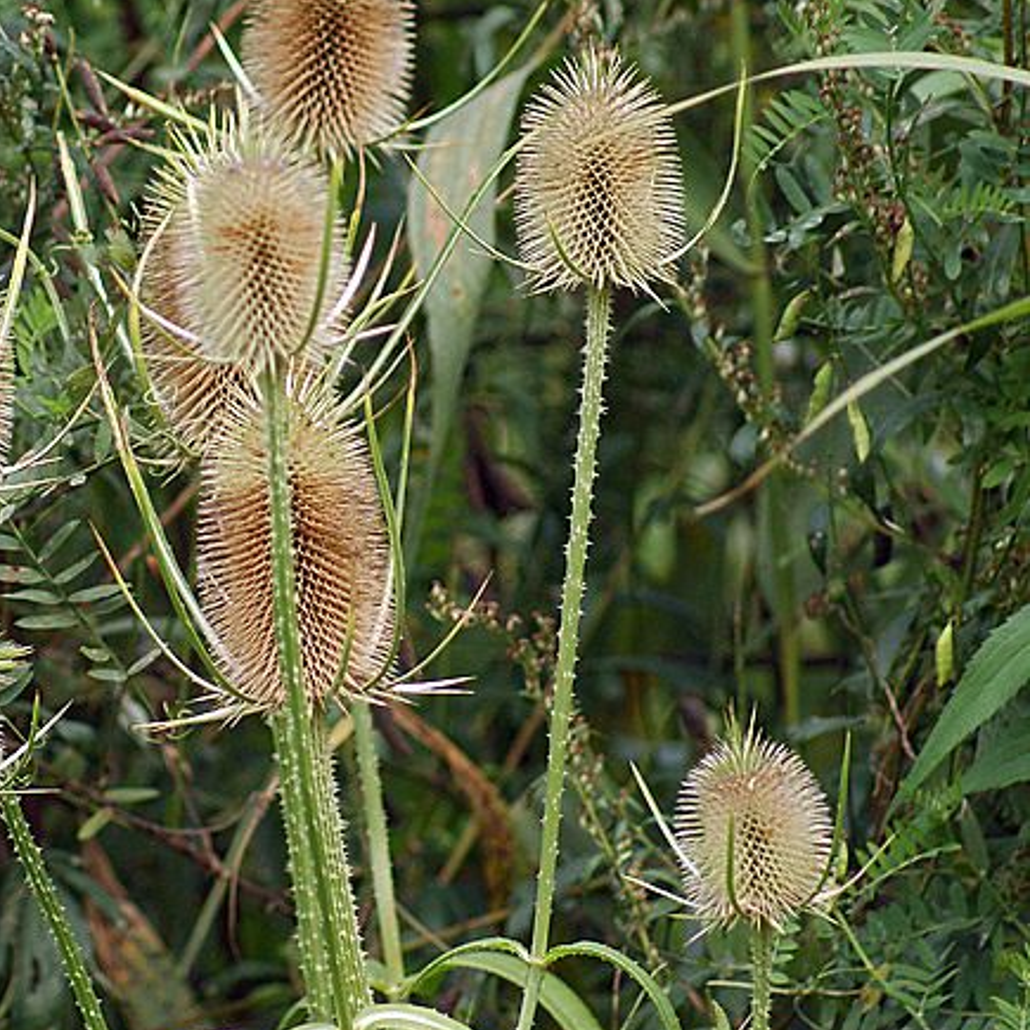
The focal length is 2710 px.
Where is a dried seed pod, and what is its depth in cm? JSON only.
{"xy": [318, 555], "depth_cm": 63.1}
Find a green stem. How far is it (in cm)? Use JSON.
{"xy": [552, 756], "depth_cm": 63.0}
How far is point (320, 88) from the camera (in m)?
0.60
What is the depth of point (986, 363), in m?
0.76
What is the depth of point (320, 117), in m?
0.60
